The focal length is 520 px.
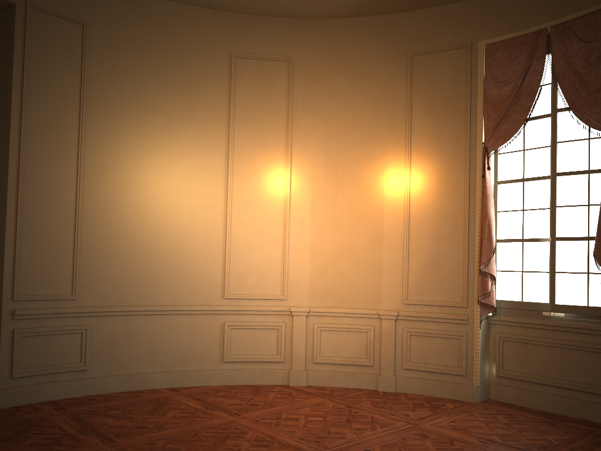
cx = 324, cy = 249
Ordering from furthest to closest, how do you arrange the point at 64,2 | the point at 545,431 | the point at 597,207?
the point at 64,2
the point at 597,207
the point at 545,431

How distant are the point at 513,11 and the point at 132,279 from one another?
481 cm

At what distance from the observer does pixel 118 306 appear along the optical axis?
5.41m

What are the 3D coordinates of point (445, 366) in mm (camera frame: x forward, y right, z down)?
(5519, 1285, 1242)

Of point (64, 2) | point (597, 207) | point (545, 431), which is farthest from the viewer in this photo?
point (64, 2)

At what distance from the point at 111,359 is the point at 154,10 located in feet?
12.4

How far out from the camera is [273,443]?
13.0 feet

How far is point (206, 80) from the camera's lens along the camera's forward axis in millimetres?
5895

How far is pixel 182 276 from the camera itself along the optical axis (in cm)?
575

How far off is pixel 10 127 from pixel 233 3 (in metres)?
2.68

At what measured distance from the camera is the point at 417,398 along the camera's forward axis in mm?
5461

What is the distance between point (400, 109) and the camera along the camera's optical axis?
19.2 ft

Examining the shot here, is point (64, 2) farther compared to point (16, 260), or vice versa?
point (64, 2)

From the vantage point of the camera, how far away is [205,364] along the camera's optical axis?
5.82m

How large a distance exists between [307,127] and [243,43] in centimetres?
121

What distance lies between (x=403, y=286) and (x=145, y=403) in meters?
2.91

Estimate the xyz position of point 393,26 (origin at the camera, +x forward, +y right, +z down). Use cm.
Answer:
(592, 79, -254)

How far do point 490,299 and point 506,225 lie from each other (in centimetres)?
80

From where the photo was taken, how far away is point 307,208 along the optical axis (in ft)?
19.7

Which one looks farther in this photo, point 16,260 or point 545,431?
point 16,260

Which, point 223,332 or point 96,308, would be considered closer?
point 96,308

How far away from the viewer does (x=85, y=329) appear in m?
5.24

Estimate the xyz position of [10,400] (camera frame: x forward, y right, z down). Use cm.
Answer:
(476, -287, 138)
